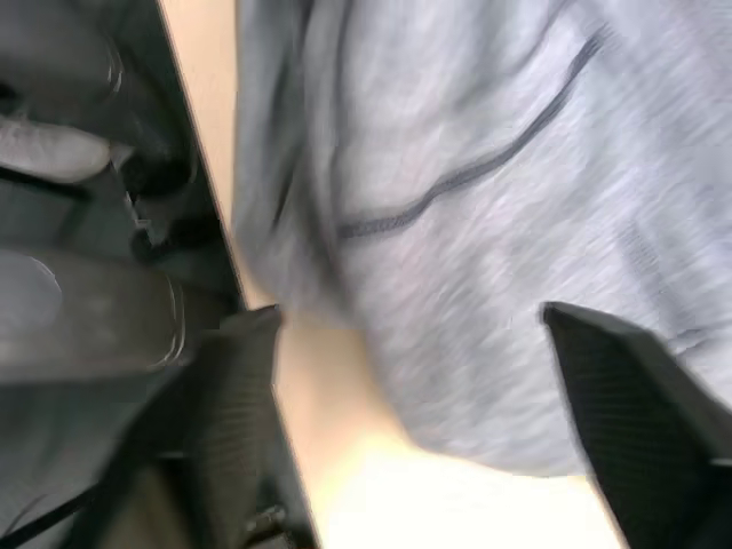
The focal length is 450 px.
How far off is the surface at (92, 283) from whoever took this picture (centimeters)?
About 31.7 cm.
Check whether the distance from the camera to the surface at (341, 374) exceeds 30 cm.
No.
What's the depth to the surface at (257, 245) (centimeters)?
About 19.2 cm.
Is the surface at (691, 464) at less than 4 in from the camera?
Yes.
